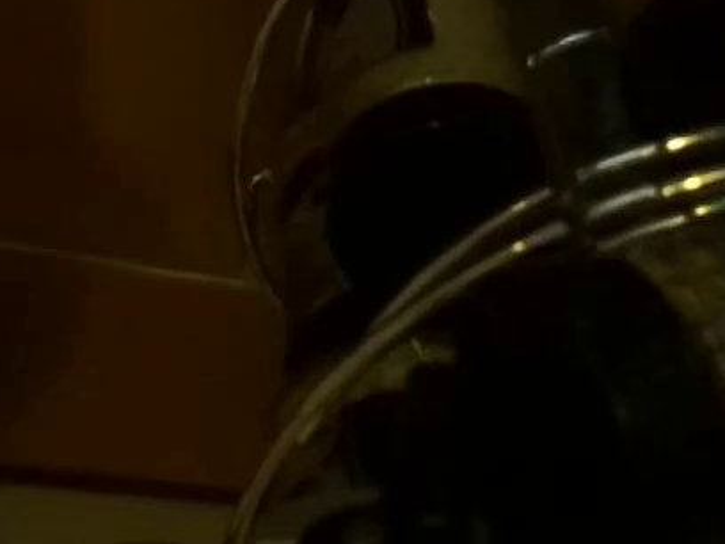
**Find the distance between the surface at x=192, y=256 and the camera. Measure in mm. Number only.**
365

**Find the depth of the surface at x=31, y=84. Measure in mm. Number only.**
331

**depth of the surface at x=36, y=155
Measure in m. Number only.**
0.343

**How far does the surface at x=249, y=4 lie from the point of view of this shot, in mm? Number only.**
319

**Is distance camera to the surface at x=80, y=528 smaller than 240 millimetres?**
No.

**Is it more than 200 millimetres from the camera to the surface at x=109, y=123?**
Yes.

